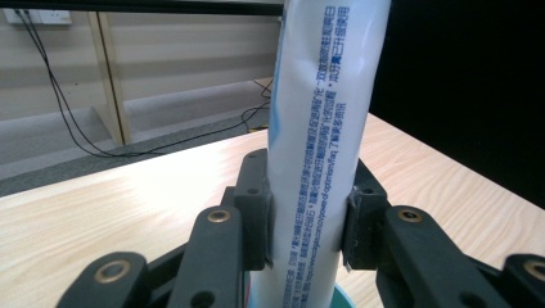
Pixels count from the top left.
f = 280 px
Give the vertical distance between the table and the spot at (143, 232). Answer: ~0.0 cm.
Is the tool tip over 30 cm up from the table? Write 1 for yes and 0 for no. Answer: 0.
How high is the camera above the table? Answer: ~24.0 cm.
